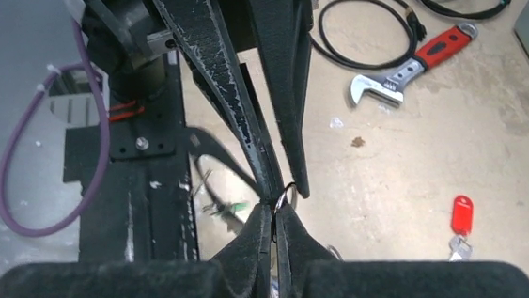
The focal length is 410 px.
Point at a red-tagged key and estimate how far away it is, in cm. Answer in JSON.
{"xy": [461, 205], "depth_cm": 46.1}
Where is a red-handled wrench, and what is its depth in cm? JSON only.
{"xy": [384, 85], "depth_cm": 53.4}
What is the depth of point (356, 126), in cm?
50.7
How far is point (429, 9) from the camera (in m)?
0.64
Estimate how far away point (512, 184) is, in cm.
48.8
